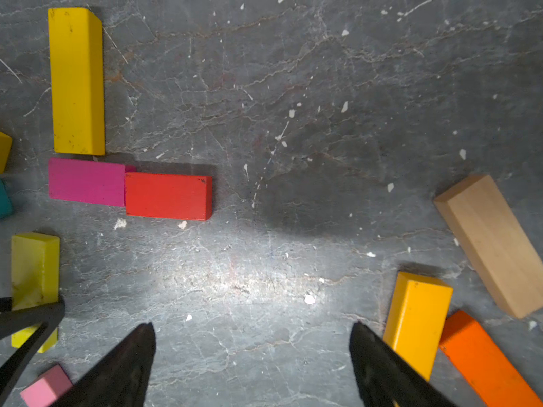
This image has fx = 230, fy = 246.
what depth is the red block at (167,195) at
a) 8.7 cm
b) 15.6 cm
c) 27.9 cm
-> b)
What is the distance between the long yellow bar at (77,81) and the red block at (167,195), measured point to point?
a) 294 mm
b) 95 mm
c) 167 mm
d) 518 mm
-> b)
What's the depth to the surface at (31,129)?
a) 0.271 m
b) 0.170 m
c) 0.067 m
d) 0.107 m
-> b)
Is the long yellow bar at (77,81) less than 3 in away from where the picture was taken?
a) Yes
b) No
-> b)
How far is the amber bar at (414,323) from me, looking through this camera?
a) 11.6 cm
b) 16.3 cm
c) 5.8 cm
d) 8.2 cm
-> b)
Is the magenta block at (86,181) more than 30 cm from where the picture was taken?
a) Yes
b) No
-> b)
